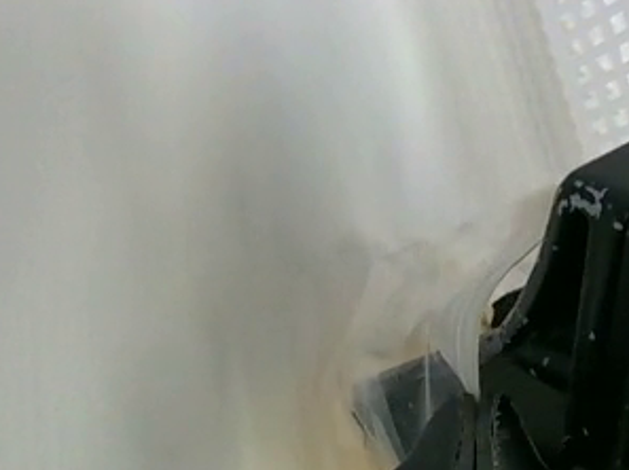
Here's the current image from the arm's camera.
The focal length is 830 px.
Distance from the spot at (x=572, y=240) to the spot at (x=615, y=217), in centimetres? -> It comes to 1.0 centimetres.
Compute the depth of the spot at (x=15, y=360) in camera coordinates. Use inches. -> 8.1 inches, roughly.
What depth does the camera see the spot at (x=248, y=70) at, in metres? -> That's 0.258 metres.
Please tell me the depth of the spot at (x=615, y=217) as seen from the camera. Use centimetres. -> About 10.0 centimetres from the camera.
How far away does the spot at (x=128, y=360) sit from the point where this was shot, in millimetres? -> Roughly 219 millimetres.
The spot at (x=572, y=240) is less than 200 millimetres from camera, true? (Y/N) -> Y
